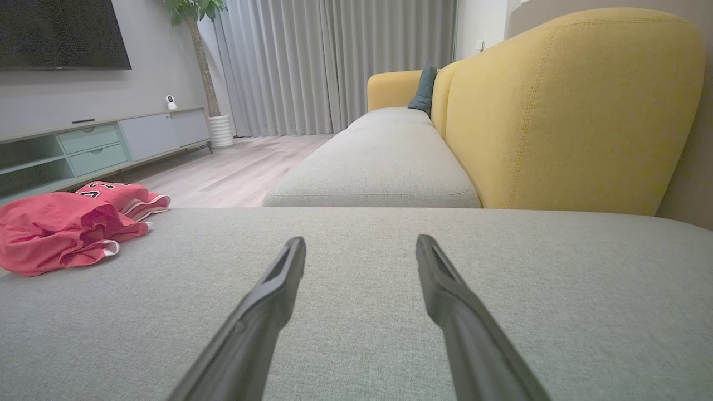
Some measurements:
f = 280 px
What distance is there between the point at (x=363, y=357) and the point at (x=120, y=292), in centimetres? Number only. 29.0
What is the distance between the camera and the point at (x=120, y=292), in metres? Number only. 0.304
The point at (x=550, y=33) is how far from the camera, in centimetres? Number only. 45.7
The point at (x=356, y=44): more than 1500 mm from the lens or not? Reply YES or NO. YES
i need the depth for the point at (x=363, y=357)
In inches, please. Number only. 8.3
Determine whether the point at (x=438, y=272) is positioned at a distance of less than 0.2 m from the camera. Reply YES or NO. YES
